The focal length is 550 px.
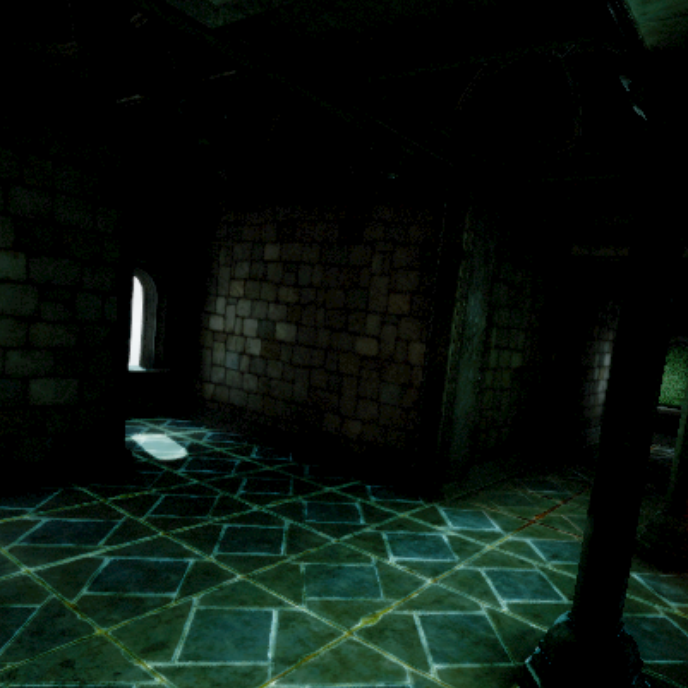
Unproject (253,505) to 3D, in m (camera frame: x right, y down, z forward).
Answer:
(-1.09, 2.01, 6.76)

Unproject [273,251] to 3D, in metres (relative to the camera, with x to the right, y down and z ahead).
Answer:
(-1.23, -1.62, 10.40)

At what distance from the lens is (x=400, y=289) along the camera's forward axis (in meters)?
8.48

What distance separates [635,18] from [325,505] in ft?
19.2

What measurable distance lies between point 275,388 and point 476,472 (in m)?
3.99

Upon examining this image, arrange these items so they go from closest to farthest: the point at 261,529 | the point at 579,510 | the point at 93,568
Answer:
the point at 93,568
the point at 261,529
the point at 579,510

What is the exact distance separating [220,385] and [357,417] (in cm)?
361

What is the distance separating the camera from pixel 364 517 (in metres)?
6.62

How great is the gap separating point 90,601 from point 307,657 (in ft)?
5.99

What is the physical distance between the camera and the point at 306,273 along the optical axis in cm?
984

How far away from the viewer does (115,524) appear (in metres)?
5.91

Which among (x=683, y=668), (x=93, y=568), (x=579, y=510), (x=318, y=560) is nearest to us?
(x=683, y=668)

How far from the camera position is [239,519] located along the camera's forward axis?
248 inches

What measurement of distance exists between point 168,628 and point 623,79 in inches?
192

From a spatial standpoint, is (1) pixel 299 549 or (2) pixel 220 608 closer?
(2) pixel 220 608

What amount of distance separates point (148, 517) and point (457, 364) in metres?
4.38

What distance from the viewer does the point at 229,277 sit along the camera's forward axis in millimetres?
11251

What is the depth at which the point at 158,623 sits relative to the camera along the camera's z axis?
4.12 metres

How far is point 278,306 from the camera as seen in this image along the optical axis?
10289 millimetres

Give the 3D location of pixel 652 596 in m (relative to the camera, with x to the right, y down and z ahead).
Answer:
(3.09, 2.54, 5.00)

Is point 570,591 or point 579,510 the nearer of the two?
point 570,591

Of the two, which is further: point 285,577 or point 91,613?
point 285,577

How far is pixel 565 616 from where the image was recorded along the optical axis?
11.7 feet
